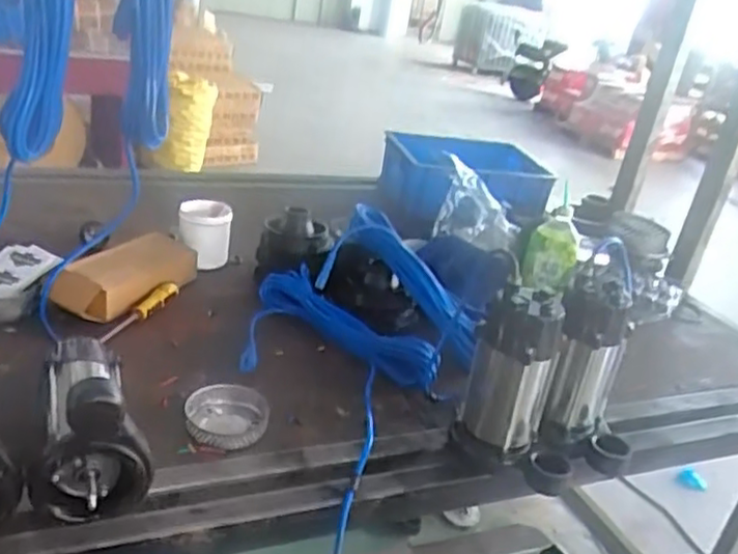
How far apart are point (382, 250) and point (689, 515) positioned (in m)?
1.517

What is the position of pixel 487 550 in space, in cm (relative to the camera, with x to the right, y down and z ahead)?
(13.3, 30.7, 80.1)

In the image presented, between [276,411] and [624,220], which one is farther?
[624,220]

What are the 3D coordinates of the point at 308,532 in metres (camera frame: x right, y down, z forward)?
(-0.071, 0.301, 0.838)

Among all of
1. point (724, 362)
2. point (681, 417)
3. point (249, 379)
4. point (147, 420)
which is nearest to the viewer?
point (147, 420)

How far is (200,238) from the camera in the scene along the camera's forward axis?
1.278 m

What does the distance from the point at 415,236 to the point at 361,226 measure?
0.304 m

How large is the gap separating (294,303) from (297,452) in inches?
12.47

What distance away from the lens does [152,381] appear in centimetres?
95.9

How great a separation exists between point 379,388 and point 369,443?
130 millimetres

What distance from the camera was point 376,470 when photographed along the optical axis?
2.960ft

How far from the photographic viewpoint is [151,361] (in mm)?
1013

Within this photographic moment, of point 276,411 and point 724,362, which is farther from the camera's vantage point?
point 724,362

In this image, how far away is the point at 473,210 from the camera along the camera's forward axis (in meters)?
1.508

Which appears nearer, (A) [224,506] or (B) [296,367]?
(A) [224,506]

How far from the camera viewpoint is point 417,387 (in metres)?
1.030

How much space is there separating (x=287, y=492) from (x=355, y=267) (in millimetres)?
439

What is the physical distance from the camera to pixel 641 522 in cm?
185.3

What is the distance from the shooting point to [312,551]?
851 millimetres

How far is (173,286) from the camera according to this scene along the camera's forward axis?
3.749 feet

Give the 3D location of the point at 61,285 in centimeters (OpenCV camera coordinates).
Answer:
(-45.3, 1.3, 105.0)

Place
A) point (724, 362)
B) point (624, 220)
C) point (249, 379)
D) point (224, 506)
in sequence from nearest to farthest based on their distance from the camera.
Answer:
point (224, 506) < point (249, 379) < point (724, 362) < point (624, 220)

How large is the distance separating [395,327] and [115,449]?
0.560m
